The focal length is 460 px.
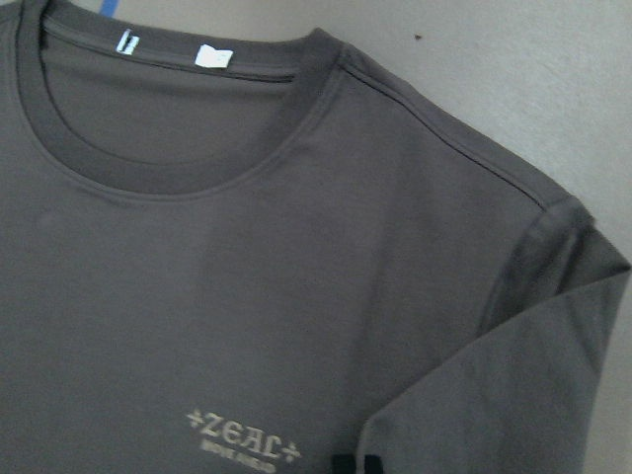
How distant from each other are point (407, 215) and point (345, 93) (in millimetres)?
75

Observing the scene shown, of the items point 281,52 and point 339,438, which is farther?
point 281,52

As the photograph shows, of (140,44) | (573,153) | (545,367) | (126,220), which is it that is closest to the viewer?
(545,367)

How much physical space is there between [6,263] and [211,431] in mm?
146

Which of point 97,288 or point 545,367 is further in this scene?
point 97,288

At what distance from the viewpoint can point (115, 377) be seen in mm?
226

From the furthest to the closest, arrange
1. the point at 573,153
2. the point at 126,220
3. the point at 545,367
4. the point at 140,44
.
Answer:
the point at 140,44
the point at 126,220
the point at 573,153
the point at 545,367

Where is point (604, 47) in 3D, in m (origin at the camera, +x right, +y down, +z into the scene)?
(0.148, -0.097, 0.234)

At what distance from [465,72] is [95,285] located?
0.224 metres

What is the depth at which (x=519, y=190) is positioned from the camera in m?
0.223

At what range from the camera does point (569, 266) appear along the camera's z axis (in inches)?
8.35

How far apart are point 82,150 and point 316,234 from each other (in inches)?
5.60

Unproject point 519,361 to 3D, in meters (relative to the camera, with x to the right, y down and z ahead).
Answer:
(0.089, 0.056, 0.201)

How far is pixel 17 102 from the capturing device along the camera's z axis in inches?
10.56

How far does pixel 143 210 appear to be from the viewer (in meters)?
0.245

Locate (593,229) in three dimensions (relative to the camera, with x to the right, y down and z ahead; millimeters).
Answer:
(130, -3, 215)

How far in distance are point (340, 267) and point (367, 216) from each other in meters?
0.029

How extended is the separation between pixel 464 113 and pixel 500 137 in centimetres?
2.2

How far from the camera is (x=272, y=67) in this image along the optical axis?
0.253 m

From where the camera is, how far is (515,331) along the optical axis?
8.03 inches

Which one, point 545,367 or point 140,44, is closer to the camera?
point 545,367

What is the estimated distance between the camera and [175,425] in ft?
0.712

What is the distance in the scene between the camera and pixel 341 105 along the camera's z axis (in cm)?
24.3
